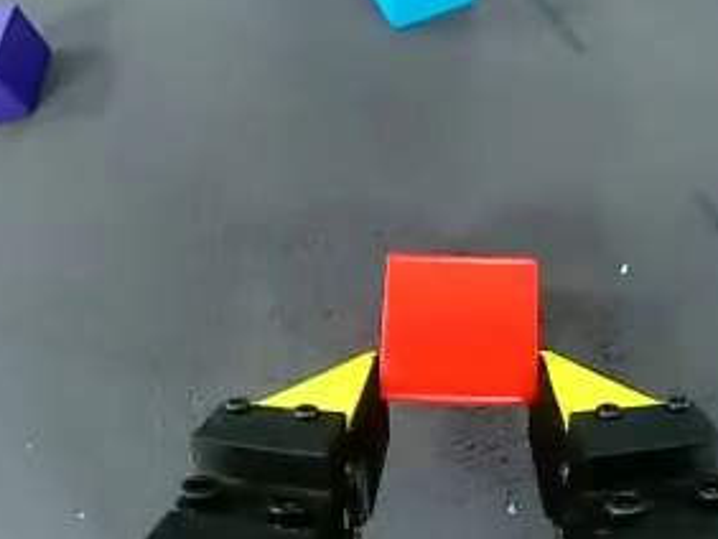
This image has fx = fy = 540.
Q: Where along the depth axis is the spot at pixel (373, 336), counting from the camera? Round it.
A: About 13 cm from the camera.
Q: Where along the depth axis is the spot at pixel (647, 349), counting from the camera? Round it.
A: About 12 cm from the camera.
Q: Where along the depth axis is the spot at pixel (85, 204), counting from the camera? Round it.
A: About 16 cm from the camera.
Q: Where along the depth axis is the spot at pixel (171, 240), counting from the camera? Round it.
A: About 15 cm from the camera.
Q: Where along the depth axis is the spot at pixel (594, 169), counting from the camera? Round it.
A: About 14 cm from the camera.
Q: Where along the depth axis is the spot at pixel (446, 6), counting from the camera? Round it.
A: About 15 cm from the camera.
